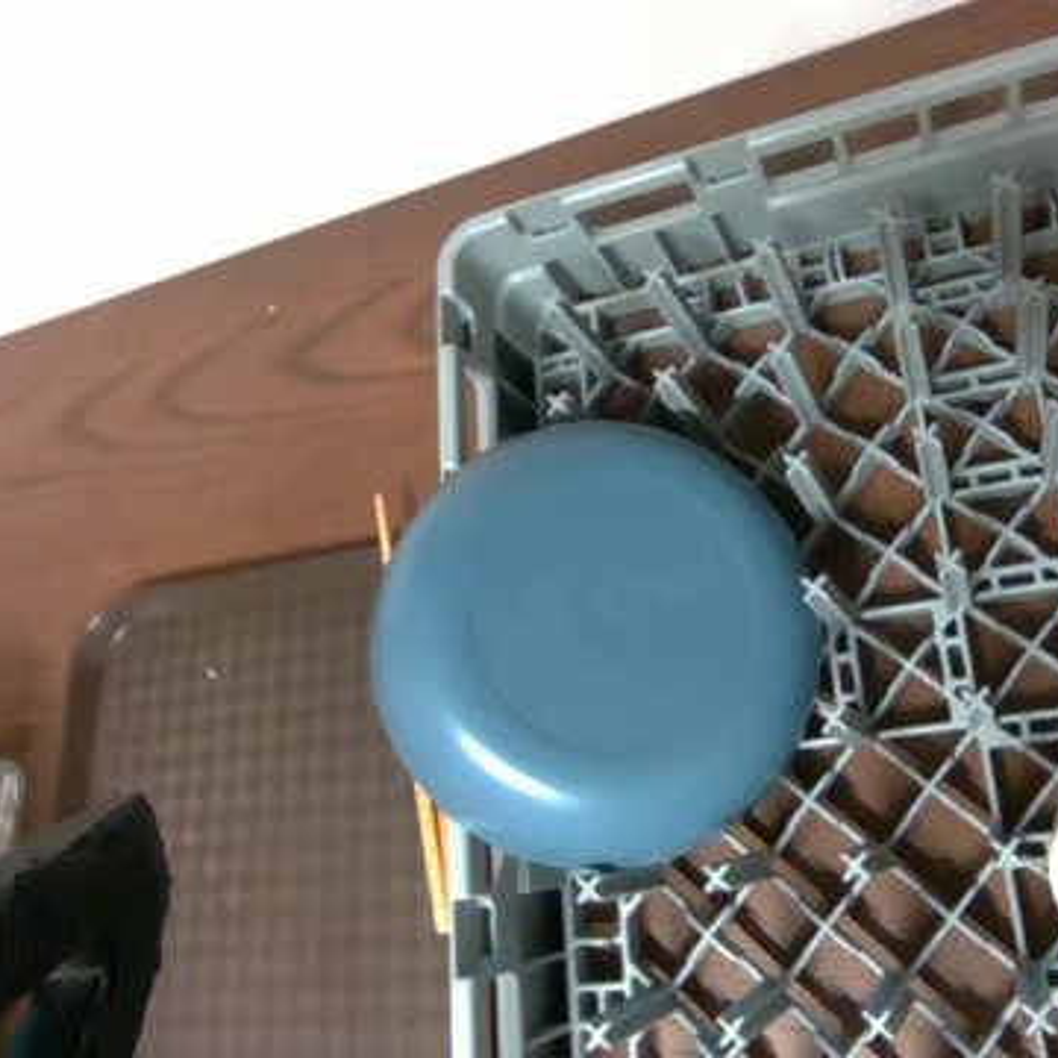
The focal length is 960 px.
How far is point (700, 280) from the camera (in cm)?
51.7
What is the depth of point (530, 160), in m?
0.609
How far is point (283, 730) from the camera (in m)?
0.548
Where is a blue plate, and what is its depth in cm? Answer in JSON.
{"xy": [586, 648], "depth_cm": 37.9}
